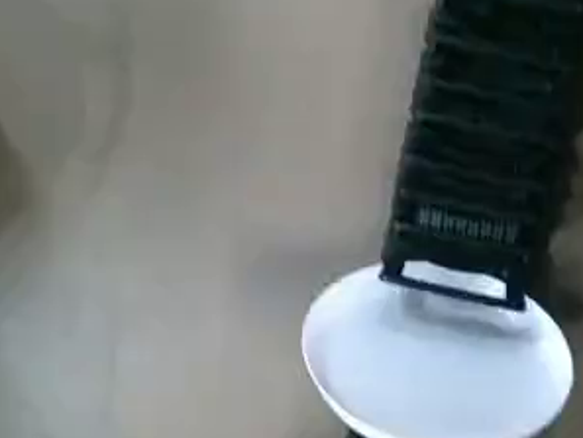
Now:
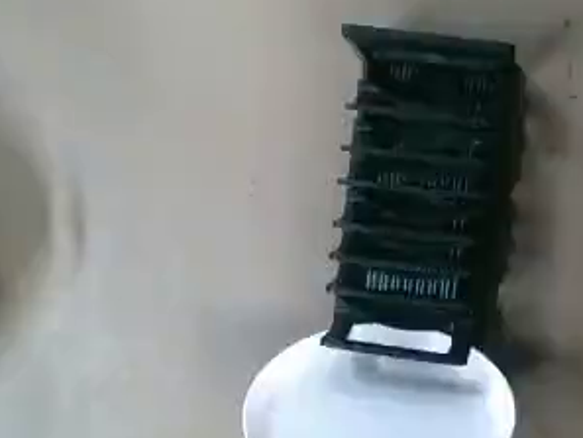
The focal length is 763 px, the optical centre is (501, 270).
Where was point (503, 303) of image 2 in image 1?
[554, 252]
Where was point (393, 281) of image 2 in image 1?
[450, 220]
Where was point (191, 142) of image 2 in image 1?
[247, 57]
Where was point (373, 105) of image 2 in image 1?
[447, 35]
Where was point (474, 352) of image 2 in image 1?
[528, 300]
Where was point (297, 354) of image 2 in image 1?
[353, 285]
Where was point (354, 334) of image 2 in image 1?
[407, 271]
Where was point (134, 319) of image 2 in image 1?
[171, 236]
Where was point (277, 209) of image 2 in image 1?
[333, 135]
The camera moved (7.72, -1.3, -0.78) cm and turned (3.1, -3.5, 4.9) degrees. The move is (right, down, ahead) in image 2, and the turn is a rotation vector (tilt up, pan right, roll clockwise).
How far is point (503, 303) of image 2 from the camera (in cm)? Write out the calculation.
In image 1: (554, 252)
Lens distortion: small
Corrected for the turn = (554, 252) rotated by (-3.1, 3.5, -4.9) degrees = (601, 287)
Parallax in x = 601 - 503 = 98 px
Pixels from centre = 601 - 501 = 100 px
Depth = (focal length * move right - pixels from centre * move ahead) / parallax = (763 * 7.72 - 100 * (-0.78)) / 98 = (5890.36 - (-78)) / 98 = 5968.36 / 98 = 60.9 cm
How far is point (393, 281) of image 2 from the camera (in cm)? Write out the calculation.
In image 1: (450, 220)
Lens distortion: small
Corrected for the turn = (450, 220) rotated by (-3.1, 3.5, -4.9) degrees = (494, 264)
Parallax in x = 494 - 393 = 101 px
Pixels from centre = 494 - 501 = -7 px
Depth = (focal length * move right - pixels from centre * move ahead) / parallax = (763 * 7.72 - (-7) * (-0.78)) / 101 = (5890.36 - 5.46) / 101 = 5884.9 / 101 = 58.3 cm
